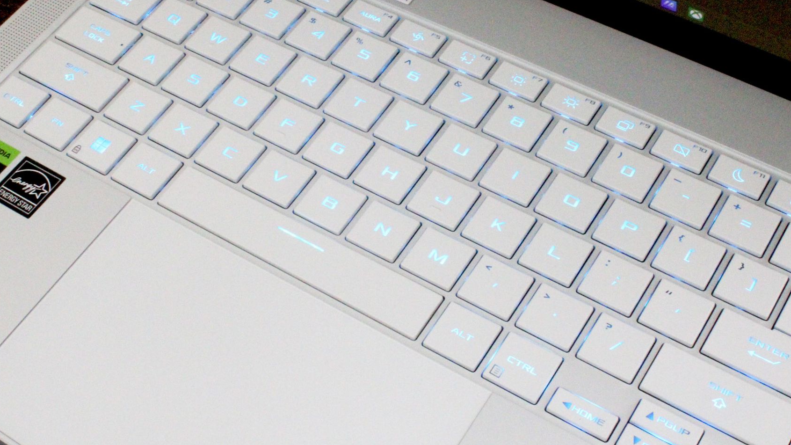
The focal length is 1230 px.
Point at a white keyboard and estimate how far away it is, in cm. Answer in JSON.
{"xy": [455, 193], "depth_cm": 36.2}
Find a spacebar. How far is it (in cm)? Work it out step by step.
Pixel: (303, 253)
Edge pixels: (170, 183), (428, 318)
Size in the image = √((428 - 170)² + (318 - 183)²) = 291 px
Physical size ≈ 8.5 cm
Depth = focal length × physical size / size in the image = 1230 × 8.5 / 291 = 35.9 cm
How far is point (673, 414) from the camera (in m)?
0.329
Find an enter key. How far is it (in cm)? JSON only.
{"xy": [766, 355], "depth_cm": 33.2}
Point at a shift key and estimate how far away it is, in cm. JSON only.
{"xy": [722, 400], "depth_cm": 32.8}
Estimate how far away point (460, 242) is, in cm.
35.5
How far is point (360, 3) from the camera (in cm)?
40.0
